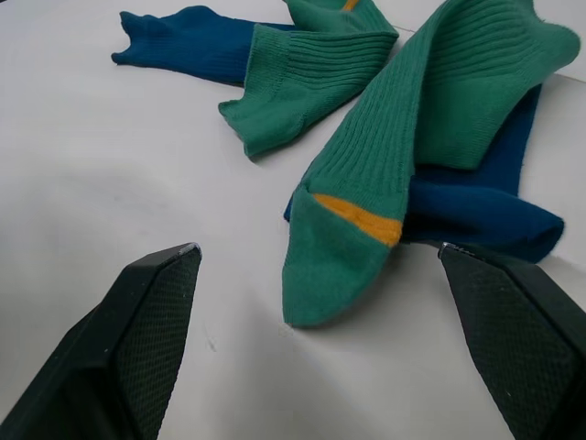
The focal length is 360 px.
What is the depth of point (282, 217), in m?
0.160
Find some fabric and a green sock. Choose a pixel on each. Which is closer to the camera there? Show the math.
Fabric: pixel (200, 43), depth ≈ 27.1 cm
Green sock: pixel (304, 73), depth ≈ 20.2 cm
Depths: 20.2 < 27.1
Closer to the camera: green sock
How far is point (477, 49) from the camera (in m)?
0.155
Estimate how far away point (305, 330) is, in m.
0.127
